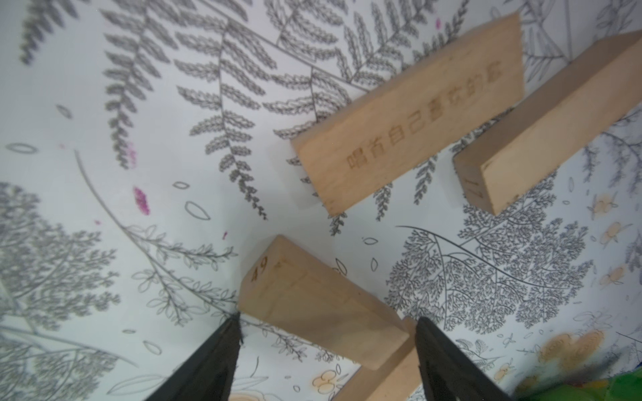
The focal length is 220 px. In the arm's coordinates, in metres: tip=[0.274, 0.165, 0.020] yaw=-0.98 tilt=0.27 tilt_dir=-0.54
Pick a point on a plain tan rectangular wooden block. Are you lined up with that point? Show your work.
Plain tan rectangular wooden block: pixel (295, 294)
Where the gripper would land: (325, 329)
Gap right in the image ≈ -0.012 m
Gap up in the image ≈ 0.021 m
Image right, in the arm's axes = (cos(yaw), sin(yaw)) = (cos(-0.98), sin(-0.98)) = (0.557, -0.830)
Image up, in the arm's axes = (-sin(yaw), cos(yaw)) = (0.830, 0.557)
Move = gap right × image right + gap up × image up = -0.012 × (0.557, -0.830) + 0.021 × (0.830, 0.557) = (0.011, 0.022) m
Target = tip + move = (0.274, 0.165) + (0.011, 0.022) = (0.285, 0.187) m
Distance to move = √(0.011² + 0.022²) = 0.025 m
Lined up (within 0.02 m)? 0.025 ≥ 0.02, so no
